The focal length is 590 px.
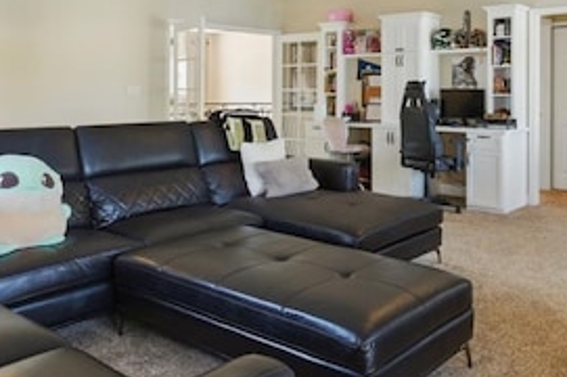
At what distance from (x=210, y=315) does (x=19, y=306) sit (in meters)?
0.92

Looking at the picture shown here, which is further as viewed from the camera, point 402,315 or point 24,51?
point 24,51

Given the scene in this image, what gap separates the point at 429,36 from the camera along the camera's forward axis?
6.08 m

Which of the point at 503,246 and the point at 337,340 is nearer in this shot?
the point at 337,340

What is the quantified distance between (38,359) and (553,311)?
2531mm

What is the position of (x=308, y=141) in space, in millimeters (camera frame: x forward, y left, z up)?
(7455, -346, 626)

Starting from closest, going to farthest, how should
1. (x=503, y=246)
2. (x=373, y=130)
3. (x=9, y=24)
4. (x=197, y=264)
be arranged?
(x=197, y=264)
(x=503, y=246)
(x=9, y=24)
(x=373, y=130)

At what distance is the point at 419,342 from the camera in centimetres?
223

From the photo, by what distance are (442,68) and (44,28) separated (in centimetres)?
405

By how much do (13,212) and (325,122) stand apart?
13.5ft

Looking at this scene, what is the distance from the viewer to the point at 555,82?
6.71 m

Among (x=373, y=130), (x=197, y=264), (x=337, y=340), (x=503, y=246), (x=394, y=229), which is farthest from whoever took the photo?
(x=373, y=130)

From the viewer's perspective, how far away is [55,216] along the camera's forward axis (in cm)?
317

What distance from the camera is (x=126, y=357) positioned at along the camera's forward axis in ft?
9.40

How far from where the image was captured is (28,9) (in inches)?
214

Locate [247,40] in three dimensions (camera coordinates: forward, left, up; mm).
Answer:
(8627, 504, 2222)

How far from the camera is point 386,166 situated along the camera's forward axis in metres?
6.47

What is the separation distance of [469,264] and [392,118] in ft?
8.97

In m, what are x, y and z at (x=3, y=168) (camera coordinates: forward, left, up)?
(3.11, 1.37, 0.13)

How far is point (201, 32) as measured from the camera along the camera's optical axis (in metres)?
6.33

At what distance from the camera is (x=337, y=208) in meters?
3.66

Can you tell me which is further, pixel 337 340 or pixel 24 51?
pixel 24 51

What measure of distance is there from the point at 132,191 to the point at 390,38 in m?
3.69
